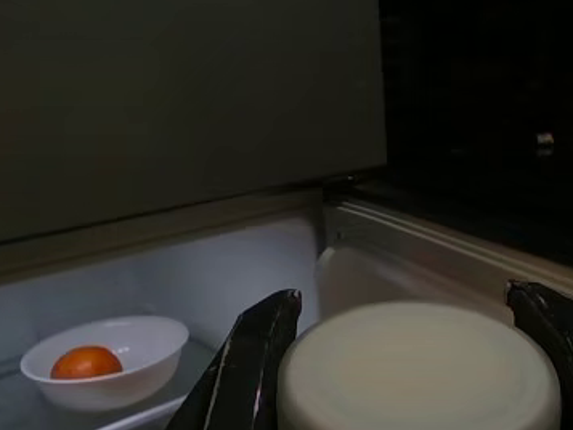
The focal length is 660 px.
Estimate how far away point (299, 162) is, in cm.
52.3
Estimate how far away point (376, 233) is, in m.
0.47
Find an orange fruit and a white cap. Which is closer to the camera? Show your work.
Orange fruit: at (82, 361), depth ≈ 62.0 cm
White cap: at (418, 408), depth ≈ 7.3 cm
Comparison: 7.3 < 62.0
Closer: white cap
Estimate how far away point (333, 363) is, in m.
0.08
